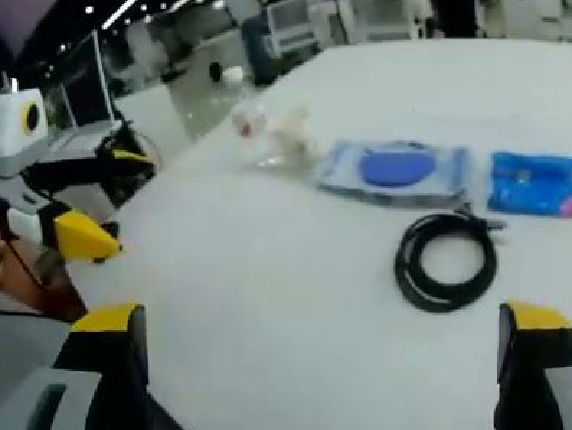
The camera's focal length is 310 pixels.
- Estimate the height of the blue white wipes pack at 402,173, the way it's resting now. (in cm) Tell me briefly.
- The blue white wipes pack at 402,173 stands 1.8 centimetres high.
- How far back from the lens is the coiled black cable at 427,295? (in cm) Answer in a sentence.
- Seen from the camera, the coiled black cable at 427,295 lies at a depth of 25.1 centimetres.
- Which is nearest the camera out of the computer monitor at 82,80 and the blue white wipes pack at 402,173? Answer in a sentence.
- Checking the computer monitor at 82,80 against the blue white wipes pack at 402,173, the one with less depth is the blue white wipes pack.
